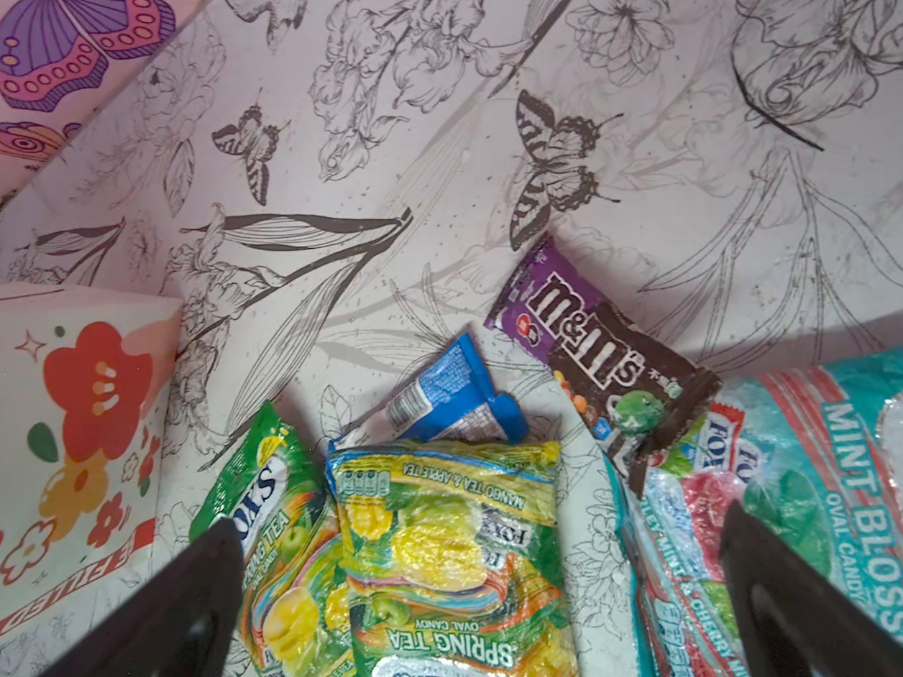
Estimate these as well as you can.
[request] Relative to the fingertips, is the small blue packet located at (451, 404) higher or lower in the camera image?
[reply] Higher.
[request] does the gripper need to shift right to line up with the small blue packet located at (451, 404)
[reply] No.
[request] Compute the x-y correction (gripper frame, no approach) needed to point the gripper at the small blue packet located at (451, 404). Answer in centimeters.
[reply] Left by 1.3 centimeters, down by 10.6 centimeters.
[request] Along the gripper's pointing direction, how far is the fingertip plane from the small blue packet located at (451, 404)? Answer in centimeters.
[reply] 15.9 centimeters.
